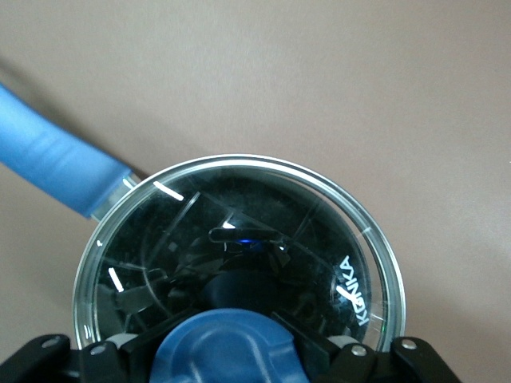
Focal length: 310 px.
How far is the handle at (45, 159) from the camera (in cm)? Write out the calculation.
Actual size ~ 3.1 cm
Edges: (31, 182), (64, 131)
Size in the image = sqrt((64 - 31)**2 + (182 - 131)**2) = 61 px
Distance from the camera = focal length * actual size / size in the image = 310 * 3.1 / 61 = 15.8 cm
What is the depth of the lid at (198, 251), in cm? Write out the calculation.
Actual size ~ 17.0 cm
Edges: (85, 250), (392, 253)
Size in the image = sqrt((392 - 85)**2 + (253 - 250)**2) = 307 px
Distance from the camera = focal length * actual size / size in the image = 310 * 17.0 / 307 = 17.2 cm
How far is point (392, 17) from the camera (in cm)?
23.9
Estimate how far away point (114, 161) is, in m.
0.175
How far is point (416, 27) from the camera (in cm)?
24.2
